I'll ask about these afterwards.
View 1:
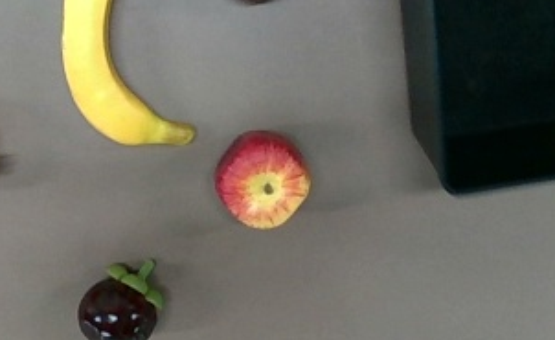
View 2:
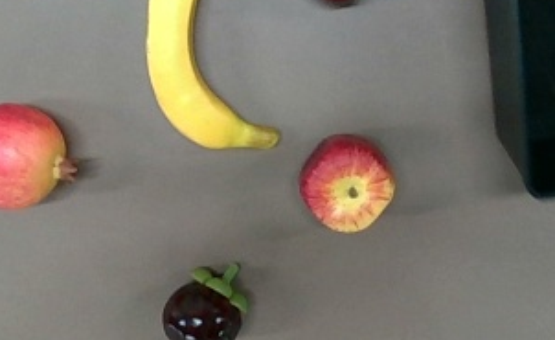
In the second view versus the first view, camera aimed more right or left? Left.
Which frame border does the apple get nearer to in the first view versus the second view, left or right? Left.
